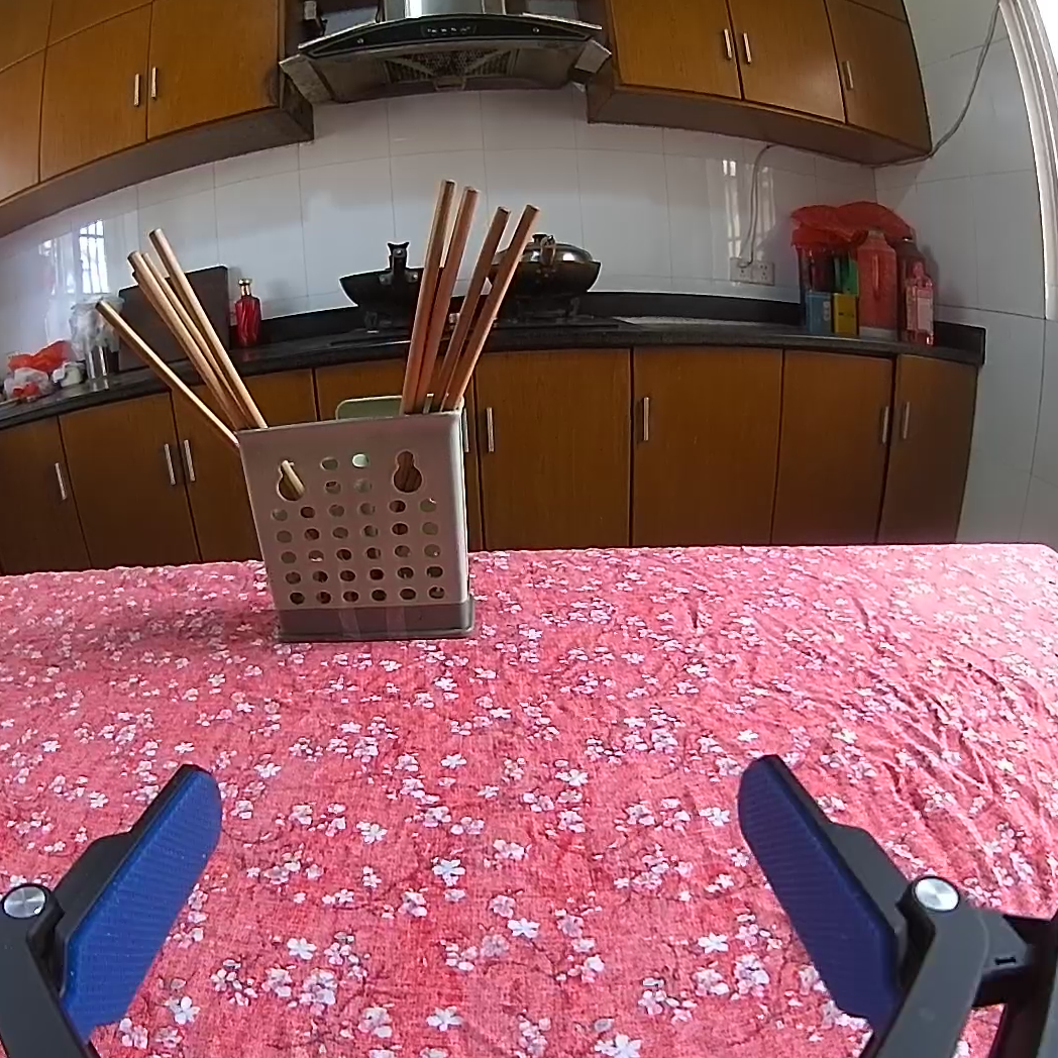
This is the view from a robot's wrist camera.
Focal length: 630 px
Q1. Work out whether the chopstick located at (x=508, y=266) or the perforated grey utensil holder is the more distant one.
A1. The perforated grey utensil holder sits farther back.

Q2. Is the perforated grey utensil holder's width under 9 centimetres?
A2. no

